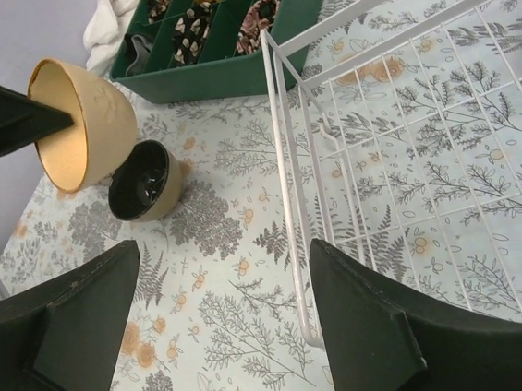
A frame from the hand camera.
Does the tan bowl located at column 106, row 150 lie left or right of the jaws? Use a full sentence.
Compared with the jaws, the tan bowl located at column 106, row 150 is off to the left.

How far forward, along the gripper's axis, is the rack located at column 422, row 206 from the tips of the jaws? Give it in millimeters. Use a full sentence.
Along where the gripper points, the separation between its tips and the rack located at column 422, row 206 is 118 mm.

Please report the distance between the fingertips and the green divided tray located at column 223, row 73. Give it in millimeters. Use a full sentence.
Right now, the green divided tray is 336 mm from the gripper tips.

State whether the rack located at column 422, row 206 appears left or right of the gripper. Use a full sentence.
Relative to the gripper, the rack located at column 422, row 206 is on the right.

